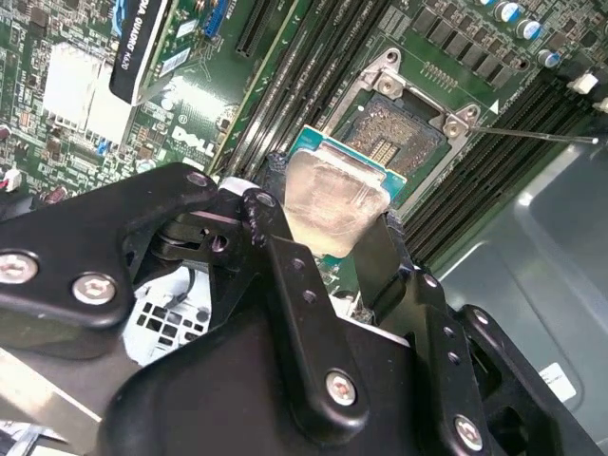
**pixel <522, 179> further from lens than pixel <117, 214>**
Yes.

**Estimate how far from the lens pixel <90, 131> is. Round it. Spell it out.**
Nine inches.

**As seen in the photo, which lies farther from the camera: pixel <52, 66> or pixel <325, 389>?**
Pixel <52, 66>.

**depth from camera for pixel <467, 144>
Round it. Spell it out.**
Nine inches.

**Need depth of pixel <562, 331> from the camera. Round it. Spell it out.**
Seven inches.

